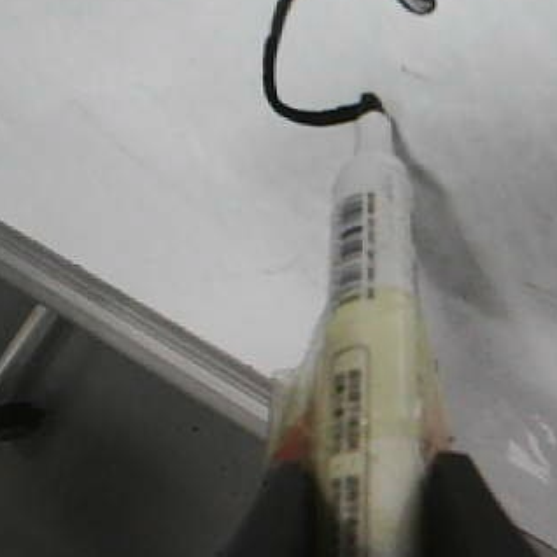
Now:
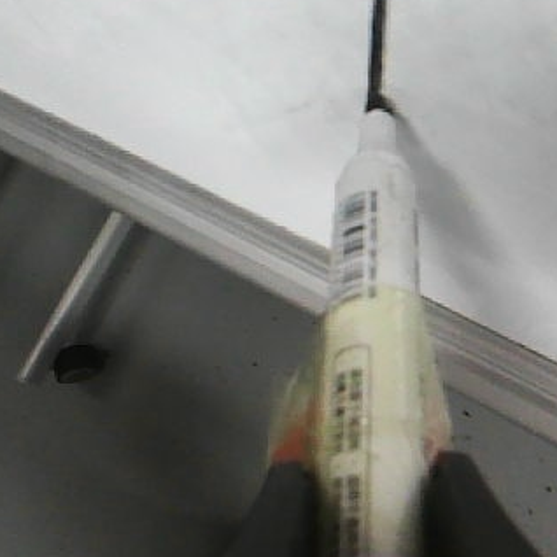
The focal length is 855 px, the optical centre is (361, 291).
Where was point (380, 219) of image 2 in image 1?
moved
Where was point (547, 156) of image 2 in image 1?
[490, 341]
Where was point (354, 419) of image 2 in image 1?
moved
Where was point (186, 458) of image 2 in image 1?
[119, 524]
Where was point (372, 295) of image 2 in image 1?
moved
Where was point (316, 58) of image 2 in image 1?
[292, 233]
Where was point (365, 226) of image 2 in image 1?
moved
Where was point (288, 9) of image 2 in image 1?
[270, 192]
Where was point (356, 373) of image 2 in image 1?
moved
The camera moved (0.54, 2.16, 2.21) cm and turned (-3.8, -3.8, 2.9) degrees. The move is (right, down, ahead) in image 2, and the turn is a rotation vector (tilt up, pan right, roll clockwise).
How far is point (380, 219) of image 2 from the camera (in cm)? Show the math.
In image 1: it moved, so can't triangulate
Depth by eye ≈ 13.7 cm
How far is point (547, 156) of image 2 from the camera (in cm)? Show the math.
In image 1: (490, 341)
Lens distortion: small
With the camera's turn undone = (490, 341) rotated by (3.8, 3.8, -2.9) degrees = (549, 276)
Parallax in y = 276 - 156 = 120 px
Pixels from centre = 276 - 291 = -15 px
Depth = (focal length · move down - pixels from centre · move ahead) / parallax = (855 · 2.16 - (-15) · 2.21) / 120 = (1846.8 - (-33.15)) / 120 = 1879.95 / 120 = 15.7 cm
